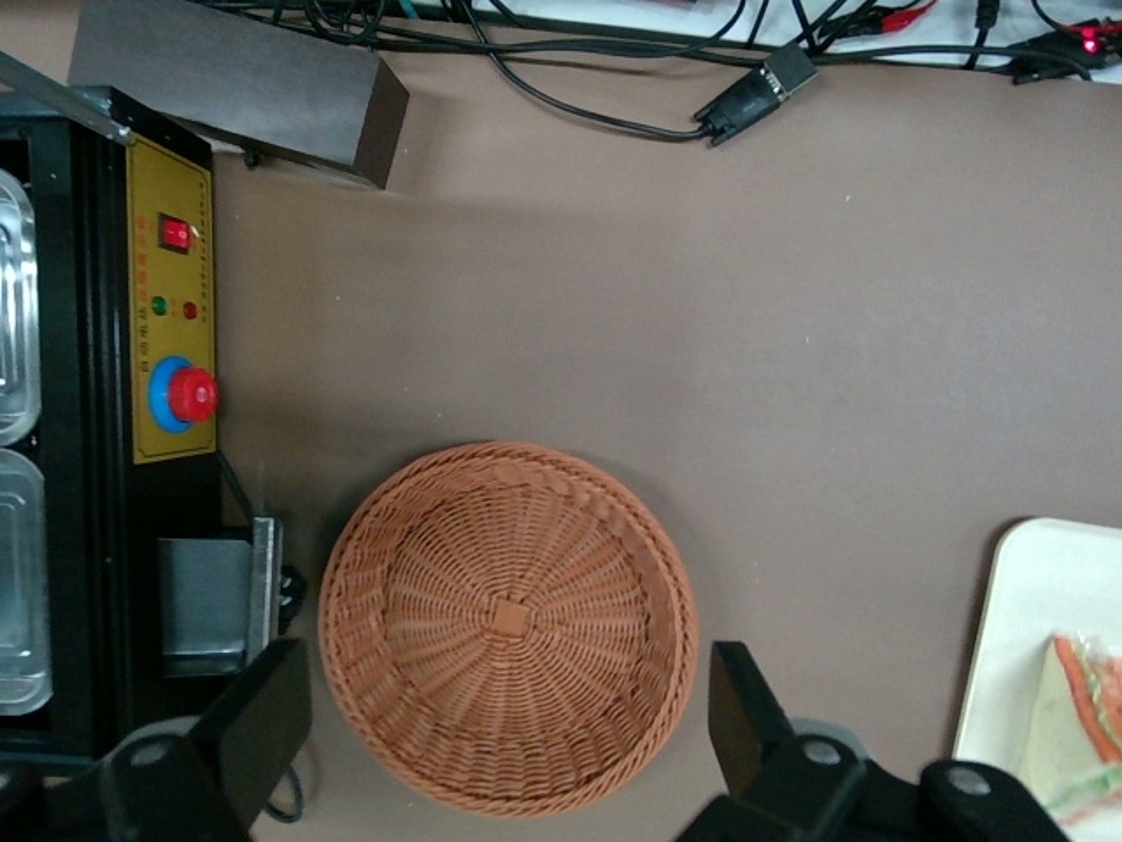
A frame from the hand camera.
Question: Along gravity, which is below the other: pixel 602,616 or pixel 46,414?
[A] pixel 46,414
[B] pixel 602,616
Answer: [B]

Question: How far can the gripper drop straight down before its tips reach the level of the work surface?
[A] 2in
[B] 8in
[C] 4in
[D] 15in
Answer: [D]

